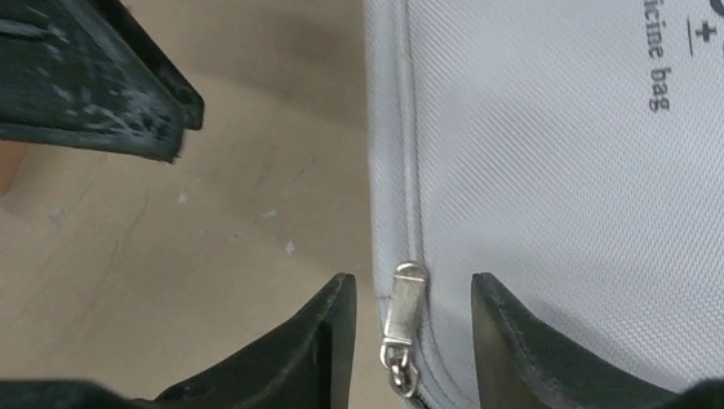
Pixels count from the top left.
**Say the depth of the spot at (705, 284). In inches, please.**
Approximately 6 in.

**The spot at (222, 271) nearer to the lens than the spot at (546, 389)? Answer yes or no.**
No.

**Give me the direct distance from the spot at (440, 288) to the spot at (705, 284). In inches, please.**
Approximately 3 in.

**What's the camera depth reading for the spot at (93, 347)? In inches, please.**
Approximately 13 in.

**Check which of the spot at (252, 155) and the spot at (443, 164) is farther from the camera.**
The spot at (252, 155).

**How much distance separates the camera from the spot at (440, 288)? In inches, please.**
Approximately 7 in.

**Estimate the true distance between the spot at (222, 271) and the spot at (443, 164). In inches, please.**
Approximately 6 in.

